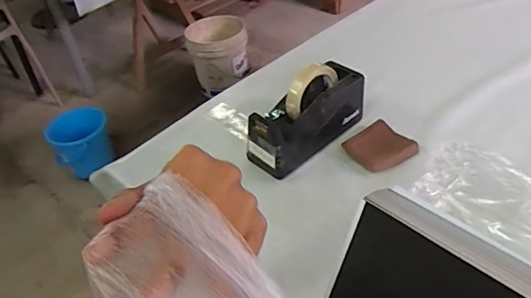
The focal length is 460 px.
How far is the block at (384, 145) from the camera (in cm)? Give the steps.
Edges: (341, 144), (418, 151)
Actual span: about 12.1 cm
Span in the image = sqrt((418 - 341)^2 + (151 - 144)^2) = 77 px
Depth = focal length * actual span / span in the image = 460 * 12.1 / 77 = 72.3 cm
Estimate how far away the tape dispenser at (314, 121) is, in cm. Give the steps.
Edges: (248, 159), (361, 73)
Actual span: about 22.2 cm
Span in the image = sqrt((361 - 248)^2 + (159 - 73)^2) = 142 px
Depth = focal length * actual span / span in the image = 460 * 22.2 / 142 = 71.9 cm
